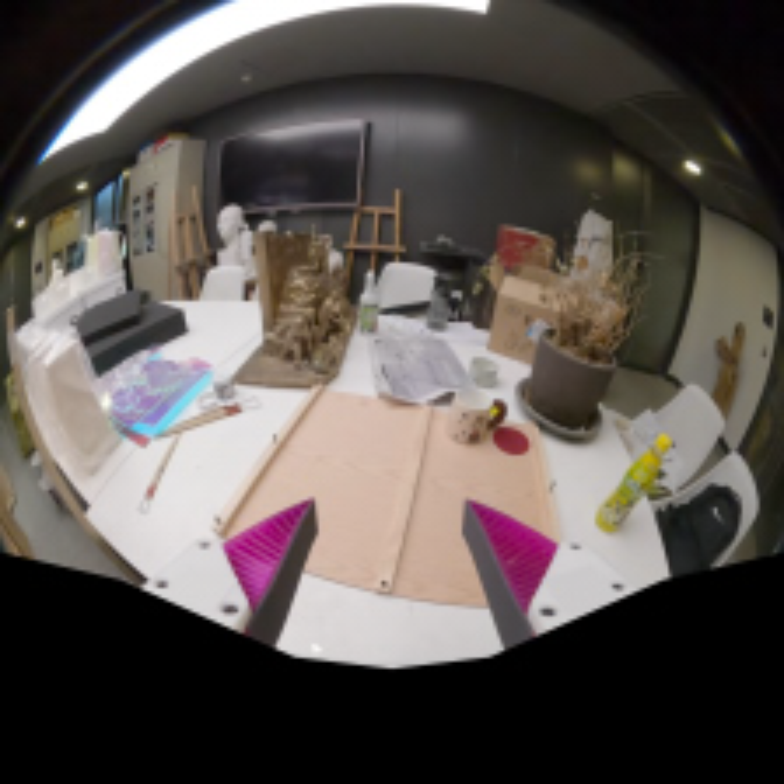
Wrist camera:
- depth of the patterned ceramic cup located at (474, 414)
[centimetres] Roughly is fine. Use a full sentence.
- Measured from the camera, the patterned ceramic cup located at (474, 414) is 60 cm away.
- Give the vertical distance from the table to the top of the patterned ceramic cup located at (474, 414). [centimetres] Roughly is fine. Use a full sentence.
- The top of the patterned ceramic cup located at (474, 414) is 10 cm above the table.
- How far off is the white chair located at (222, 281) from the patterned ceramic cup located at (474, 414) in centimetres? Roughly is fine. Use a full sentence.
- The white chair located at (222, 281) lies at a distance from the patterned ceramic cup located at (474, 414) of about 208 cm.
